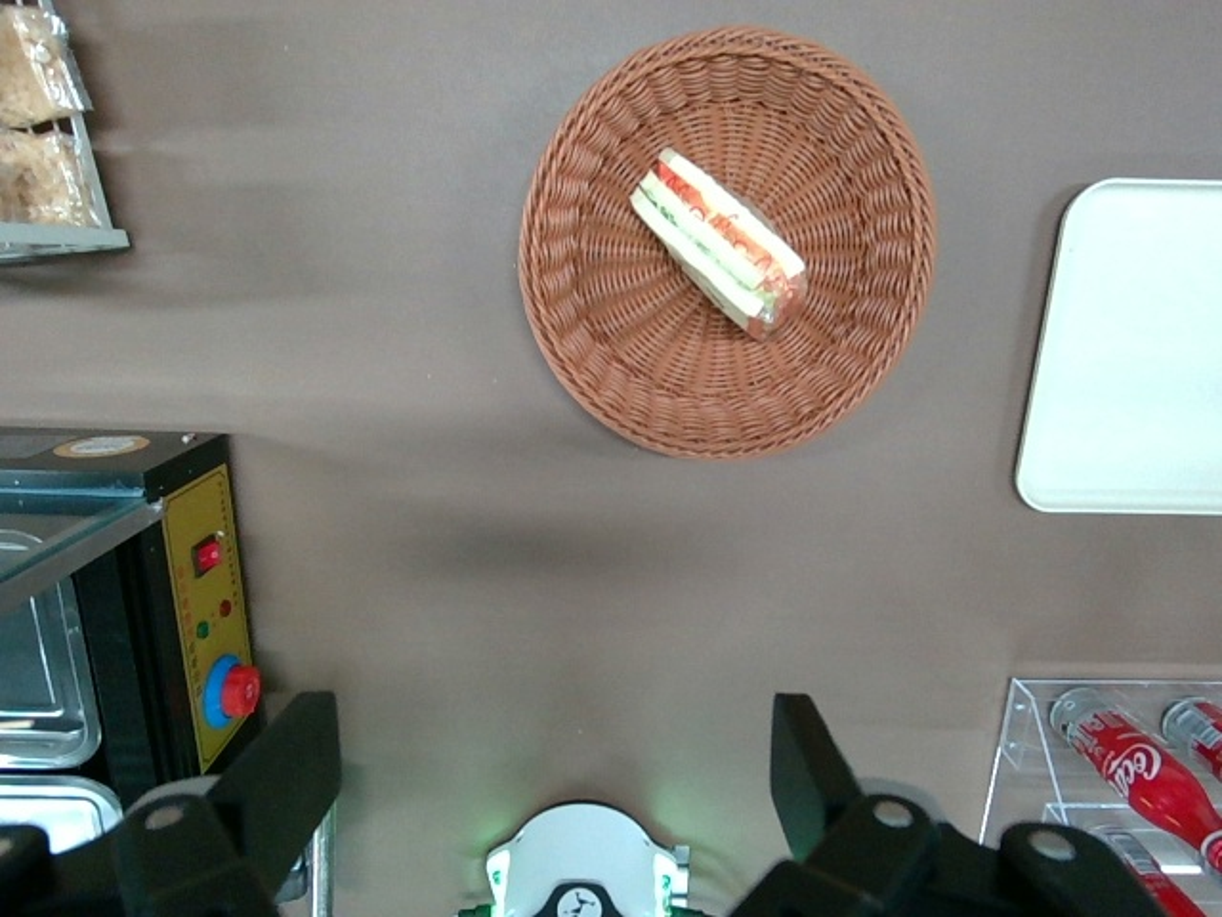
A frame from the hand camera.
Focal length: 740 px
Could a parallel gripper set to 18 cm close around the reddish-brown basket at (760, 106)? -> no
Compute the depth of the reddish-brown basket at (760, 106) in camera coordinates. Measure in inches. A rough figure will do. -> ~21 in
